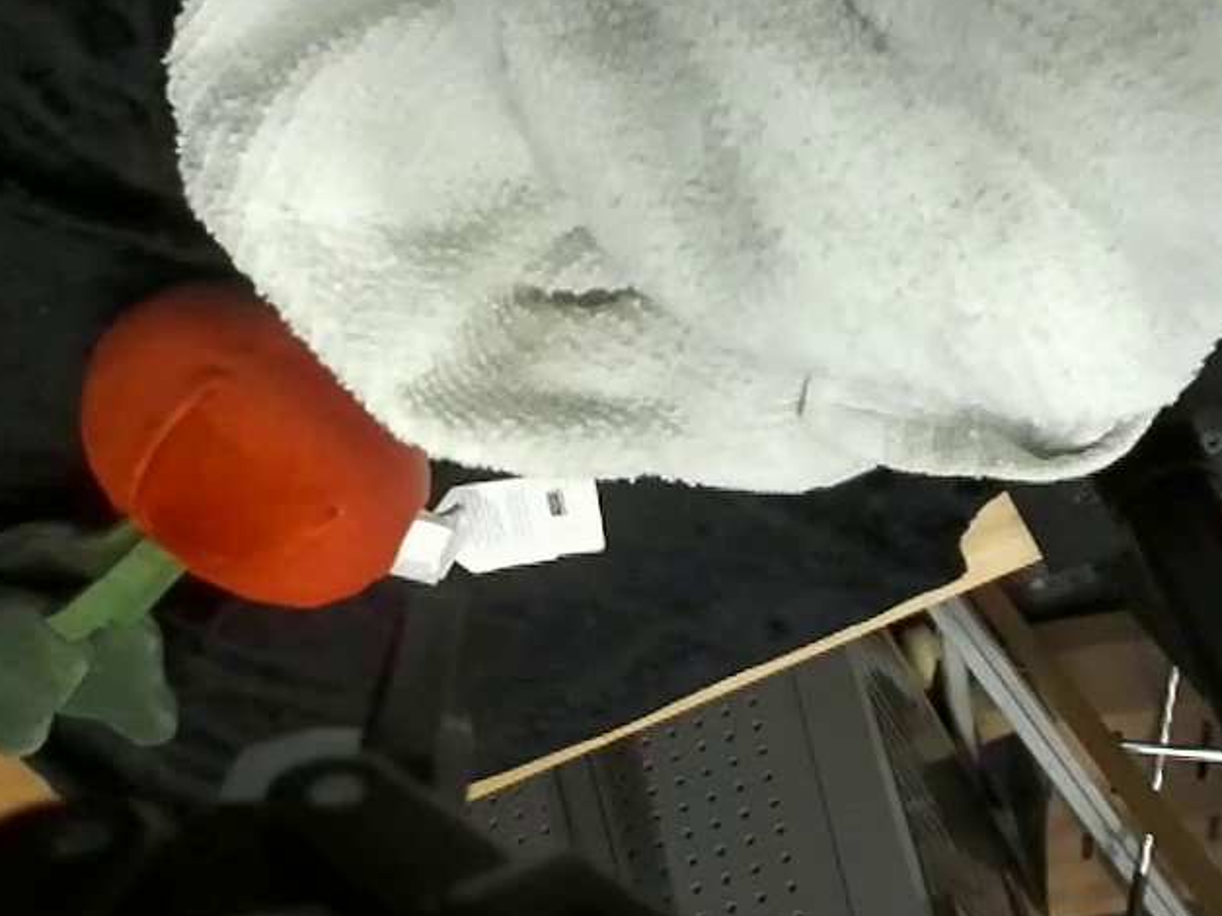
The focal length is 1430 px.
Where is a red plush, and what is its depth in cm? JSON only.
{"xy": [256, 474], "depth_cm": 31.8}
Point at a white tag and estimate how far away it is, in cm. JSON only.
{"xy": [525, 517], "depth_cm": 41.6}
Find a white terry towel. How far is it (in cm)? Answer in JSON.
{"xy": [759, 143], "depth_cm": 24.6}
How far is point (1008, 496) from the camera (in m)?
0.422
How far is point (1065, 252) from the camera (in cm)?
27.2
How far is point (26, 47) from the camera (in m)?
0.310
